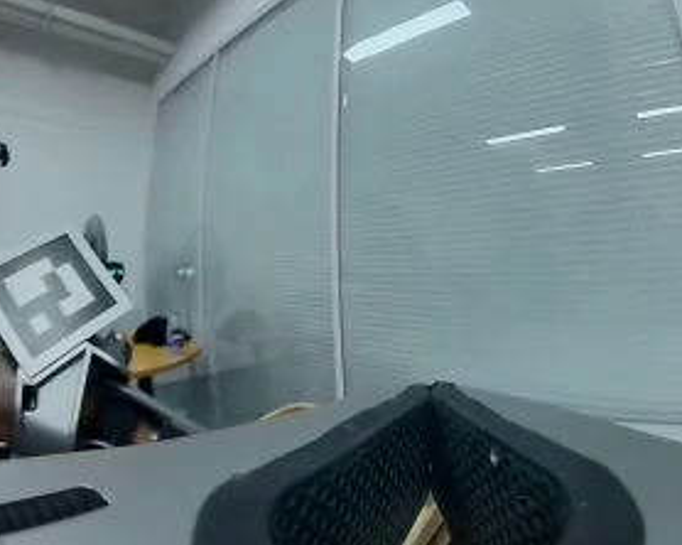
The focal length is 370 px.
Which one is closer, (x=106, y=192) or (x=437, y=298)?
(x=437, y=298)

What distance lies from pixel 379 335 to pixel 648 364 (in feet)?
2.483

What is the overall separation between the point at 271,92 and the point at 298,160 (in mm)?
438

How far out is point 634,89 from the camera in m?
0.595

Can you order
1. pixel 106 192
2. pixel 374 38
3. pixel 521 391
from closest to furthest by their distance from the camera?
pixel 521 391, pixel 374 38, pixel 106 192

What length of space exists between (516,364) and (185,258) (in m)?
1.979

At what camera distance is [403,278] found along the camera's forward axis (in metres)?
1.095

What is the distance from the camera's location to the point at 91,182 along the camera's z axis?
2.683 meters

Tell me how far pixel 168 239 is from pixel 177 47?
1514mm

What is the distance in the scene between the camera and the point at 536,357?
0.819 m

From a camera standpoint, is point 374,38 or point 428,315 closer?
point 428,315

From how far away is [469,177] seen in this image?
3.012 ft

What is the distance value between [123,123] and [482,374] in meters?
3.189

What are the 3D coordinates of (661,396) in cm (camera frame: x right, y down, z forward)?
(66.2, 30.1, 61.1)

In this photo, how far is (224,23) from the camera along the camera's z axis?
6.557 ft

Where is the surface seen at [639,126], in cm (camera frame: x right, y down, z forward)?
(64.6, -30.5, 60.0)

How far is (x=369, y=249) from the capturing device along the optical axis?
1.188m

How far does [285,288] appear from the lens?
1.513m

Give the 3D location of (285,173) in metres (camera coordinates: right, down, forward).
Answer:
(-0.234, -0.400, 1.499)

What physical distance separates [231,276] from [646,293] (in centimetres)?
167.2

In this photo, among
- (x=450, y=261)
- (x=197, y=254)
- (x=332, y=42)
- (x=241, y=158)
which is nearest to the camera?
(x=450, y=261)

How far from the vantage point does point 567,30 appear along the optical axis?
0.682 meters

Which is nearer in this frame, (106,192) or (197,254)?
(197,254)
